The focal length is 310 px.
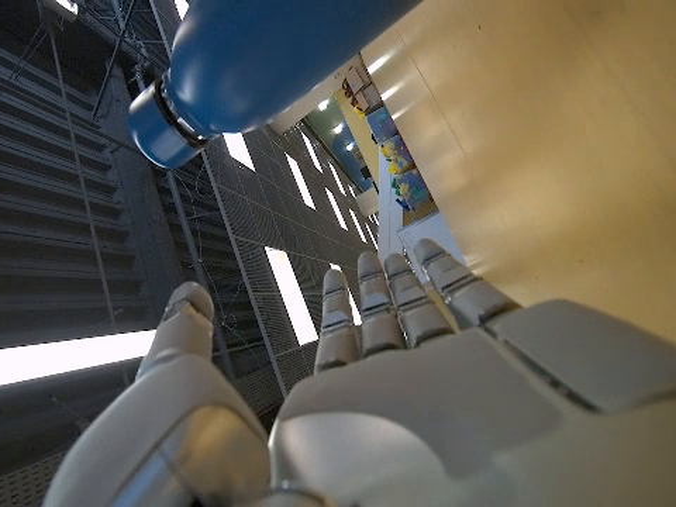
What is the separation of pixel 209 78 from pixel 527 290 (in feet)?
2.123

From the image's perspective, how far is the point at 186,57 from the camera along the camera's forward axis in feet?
0.504

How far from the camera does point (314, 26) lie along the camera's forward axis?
0.487ft

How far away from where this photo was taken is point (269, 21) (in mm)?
143

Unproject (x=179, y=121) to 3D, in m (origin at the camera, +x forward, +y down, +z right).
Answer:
(0.179, -0.072, -0.095)

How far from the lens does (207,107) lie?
0.165 m

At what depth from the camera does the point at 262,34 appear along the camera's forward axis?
0.145m

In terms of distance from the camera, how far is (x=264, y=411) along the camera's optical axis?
282.4 cm

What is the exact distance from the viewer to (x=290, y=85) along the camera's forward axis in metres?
0.167

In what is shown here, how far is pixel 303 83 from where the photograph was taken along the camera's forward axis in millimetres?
170

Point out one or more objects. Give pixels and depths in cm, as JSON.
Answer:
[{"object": "bottle", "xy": [252, 58], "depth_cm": 15.1}]

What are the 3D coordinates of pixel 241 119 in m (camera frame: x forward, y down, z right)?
(0.174, -0.070, -0.055)

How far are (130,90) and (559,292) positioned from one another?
4922 millimetres
